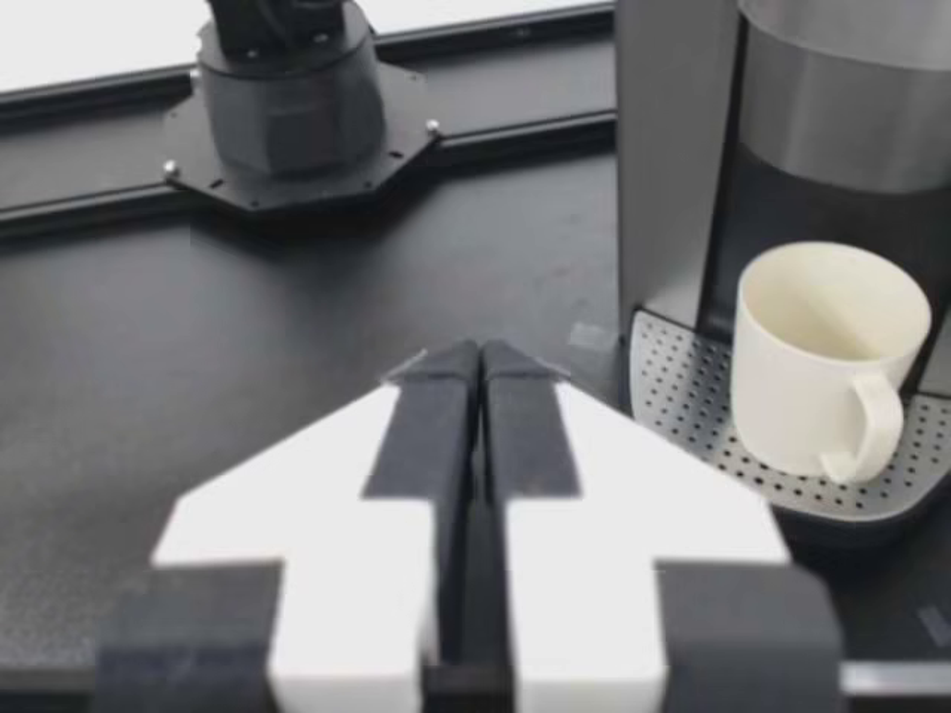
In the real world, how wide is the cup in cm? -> About 7 cm.
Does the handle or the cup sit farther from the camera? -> The cup.
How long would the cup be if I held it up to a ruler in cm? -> About 11 cm.
